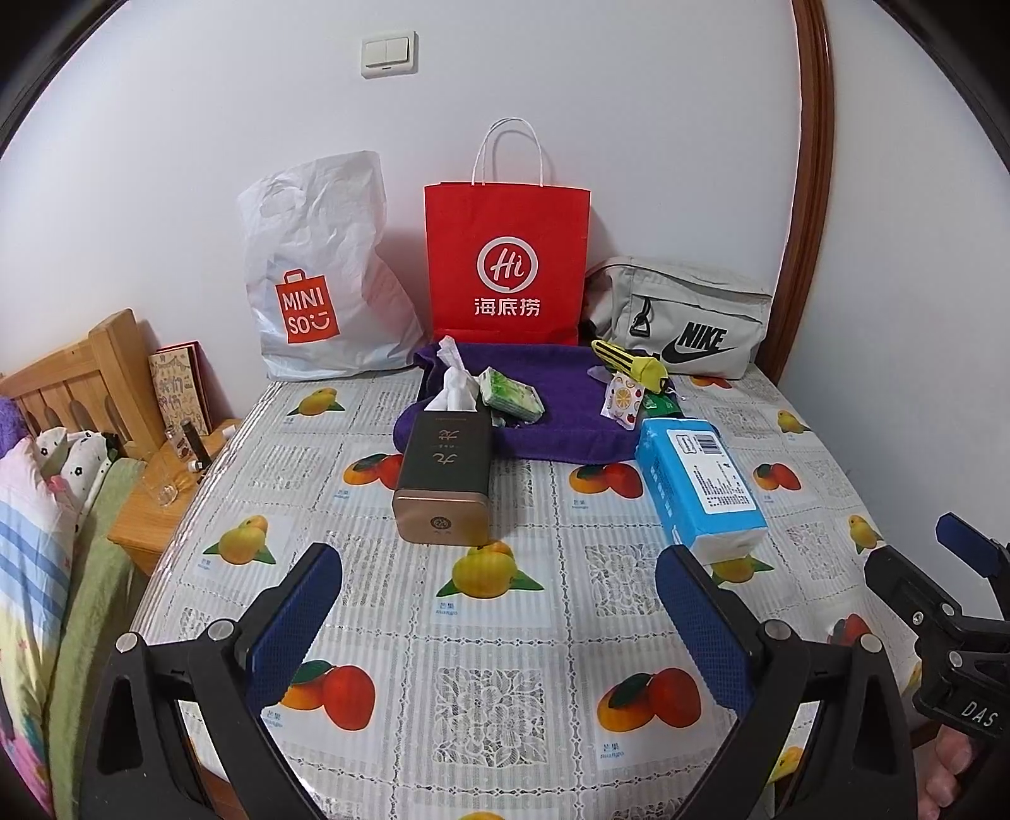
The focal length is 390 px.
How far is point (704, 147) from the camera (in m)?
0.475
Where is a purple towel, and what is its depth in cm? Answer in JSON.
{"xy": [569, 431], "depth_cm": 40.9}
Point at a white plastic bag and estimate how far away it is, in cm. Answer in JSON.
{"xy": [331, 311], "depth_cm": 45.3}
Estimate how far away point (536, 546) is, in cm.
34.4
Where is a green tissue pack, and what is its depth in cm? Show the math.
Position in the image: (503, 394)
Endpoints: (477, 381), (543, 412)
Apparent size = √((543 - 477)² + (412 - 381)²) = 73 px
Actual size ≈ 8.6 cm
Distance = focal length · actual size / apparent size = 390 · 8.6 / 73 = 45.9 cm
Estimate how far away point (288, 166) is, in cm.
46.6
